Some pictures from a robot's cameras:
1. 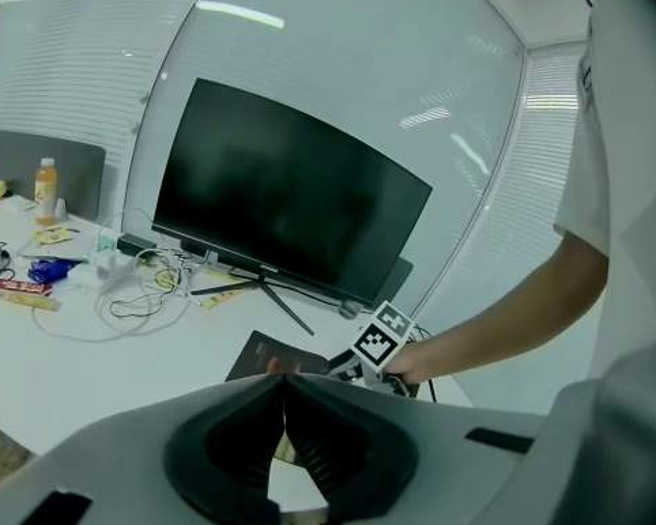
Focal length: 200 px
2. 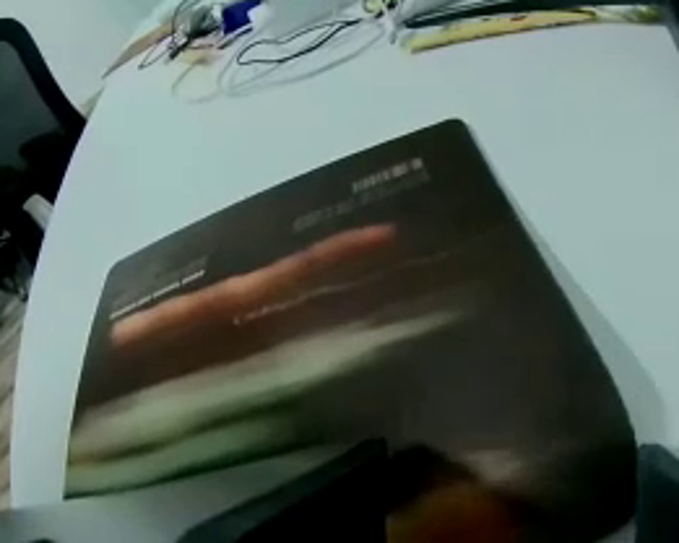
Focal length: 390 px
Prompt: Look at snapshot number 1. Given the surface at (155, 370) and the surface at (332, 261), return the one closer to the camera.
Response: Should be the surface at (155, 370).

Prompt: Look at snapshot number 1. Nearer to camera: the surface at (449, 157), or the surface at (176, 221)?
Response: Pretty sure it's the surface at (176, 221).

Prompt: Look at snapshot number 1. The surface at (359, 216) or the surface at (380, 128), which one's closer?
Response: It's the surface at (359, 216).

